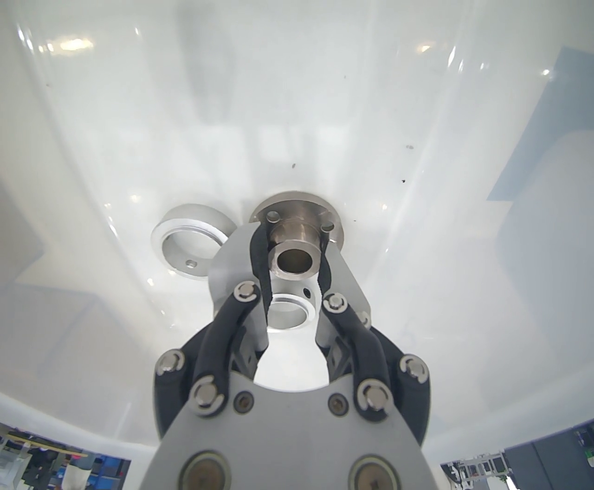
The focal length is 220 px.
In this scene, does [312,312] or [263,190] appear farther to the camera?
[312,312]

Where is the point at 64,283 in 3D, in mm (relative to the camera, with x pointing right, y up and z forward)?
(-186, -29, 172)

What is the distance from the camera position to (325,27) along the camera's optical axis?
7.4 centimetres

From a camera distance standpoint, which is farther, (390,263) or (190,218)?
(390,263)

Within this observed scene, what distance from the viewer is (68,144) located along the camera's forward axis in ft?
0.331

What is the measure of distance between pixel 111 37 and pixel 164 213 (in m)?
0.079

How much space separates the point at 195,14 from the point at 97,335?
225mm

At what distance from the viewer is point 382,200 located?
117 millimetres

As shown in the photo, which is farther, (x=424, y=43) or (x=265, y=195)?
(x=265, y=195)

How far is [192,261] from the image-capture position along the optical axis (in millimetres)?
143

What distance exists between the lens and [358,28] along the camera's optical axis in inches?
2.91

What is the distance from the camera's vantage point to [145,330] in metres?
0.213

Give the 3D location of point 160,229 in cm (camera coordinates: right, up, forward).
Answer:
(-6.9, 1.0, 11.6)

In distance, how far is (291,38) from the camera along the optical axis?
7.7cm

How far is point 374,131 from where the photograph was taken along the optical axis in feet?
0.315

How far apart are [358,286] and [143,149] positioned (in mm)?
120

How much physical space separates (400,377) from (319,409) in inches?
1.12

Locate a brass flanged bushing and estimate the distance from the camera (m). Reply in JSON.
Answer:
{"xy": [298, 261], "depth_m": 0.132}
